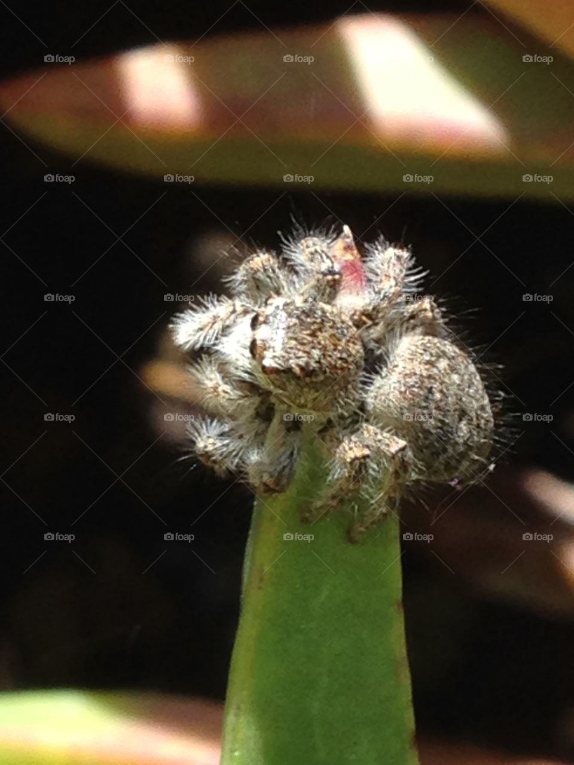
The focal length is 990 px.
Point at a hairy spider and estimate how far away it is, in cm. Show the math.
Position in the image: (336, 375)
Edge pixels: (196, 306), (489, 450)
Span in pixels = √((489 − 196)² + (450 − 306)²) = 326 px
Real span ≈ 1.4 cm
Distance from the camera = focal length × real span / span in pixels = 990 × 1.4 / 326 = 4.3 cm
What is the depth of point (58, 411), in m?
0.05
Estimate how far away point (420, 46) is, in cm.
4.6
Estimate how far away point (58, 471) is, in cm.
4.9
